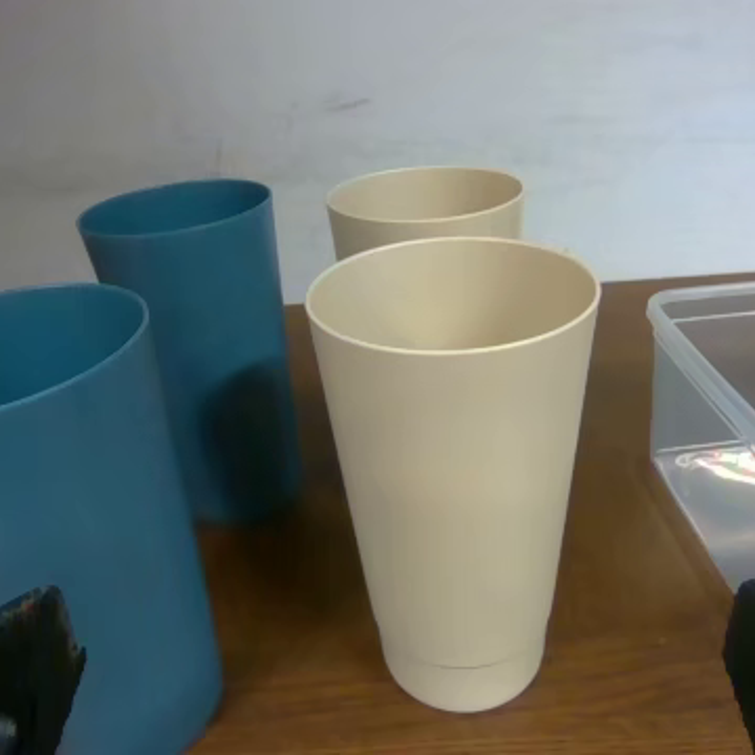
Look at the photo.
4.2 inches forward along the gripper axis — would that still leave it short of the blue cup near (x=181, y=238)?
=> yes
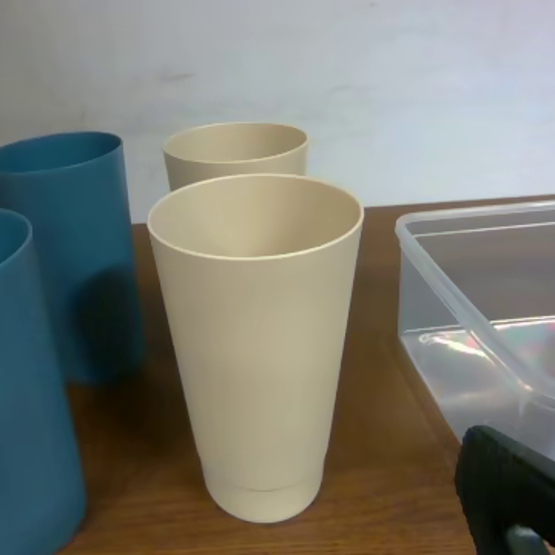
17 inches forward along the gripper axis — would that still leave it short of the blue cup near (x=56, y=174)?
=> no
